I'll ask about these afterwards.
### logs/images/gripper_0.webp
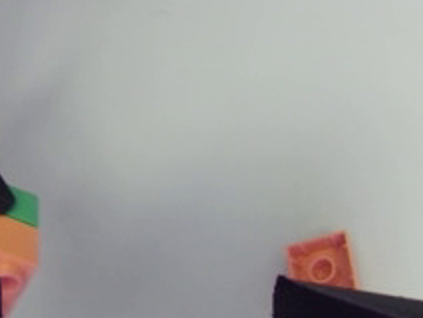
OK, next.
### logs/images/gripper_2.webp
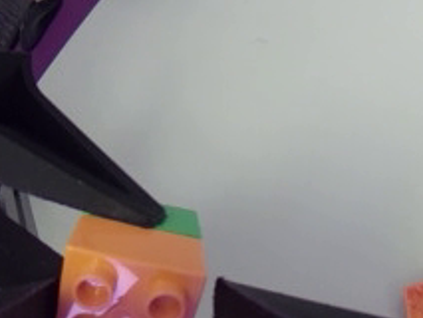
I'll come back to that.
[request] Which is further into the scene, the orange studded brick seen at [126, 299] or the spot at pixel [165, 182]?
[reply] It would be the spot at pixel [165, 182].
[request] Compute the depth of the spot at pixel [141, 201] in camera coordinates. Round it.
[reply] About 11 centimeters from the camera.
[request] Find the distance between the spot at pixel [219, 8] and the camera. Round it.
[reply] 45 centimeters.
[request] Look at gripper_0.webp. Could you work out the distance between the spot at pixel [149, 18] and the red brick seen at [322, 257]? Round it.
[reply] Looks like 27 centimeters.
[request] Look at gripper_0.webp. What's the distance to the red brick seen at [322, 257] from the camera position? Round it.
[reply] Roughly 21 centimeters.
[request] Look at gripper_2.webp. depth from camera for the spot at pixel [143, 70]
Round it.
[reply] 50 centimeters.
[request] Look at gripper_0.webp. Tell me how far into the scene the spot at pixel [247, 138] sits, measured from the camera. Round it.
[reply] Close to 29 centimeters.
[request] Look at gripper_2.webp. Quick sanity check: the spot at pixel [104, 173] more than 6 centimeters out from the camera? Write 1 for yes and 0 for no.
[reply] 1
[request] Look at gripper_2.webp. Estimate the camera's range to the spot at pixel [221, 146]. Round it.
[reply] Around 36 centimeters.
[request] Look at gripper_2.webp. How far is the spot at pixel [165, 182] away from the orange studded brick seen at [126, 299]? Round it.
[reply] They're about 30 centimeters apart.
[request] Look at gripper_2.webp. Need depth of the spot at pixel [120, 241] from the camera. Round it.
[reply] It's 10 centimeters away.
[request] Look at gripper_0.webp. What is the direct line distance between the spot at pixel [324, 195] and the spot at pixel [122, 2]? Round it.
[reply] About 29 centimeters apart.
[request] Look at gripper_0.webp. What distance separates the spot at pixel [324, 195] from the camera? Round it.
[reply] The depth is 24 centimeters.
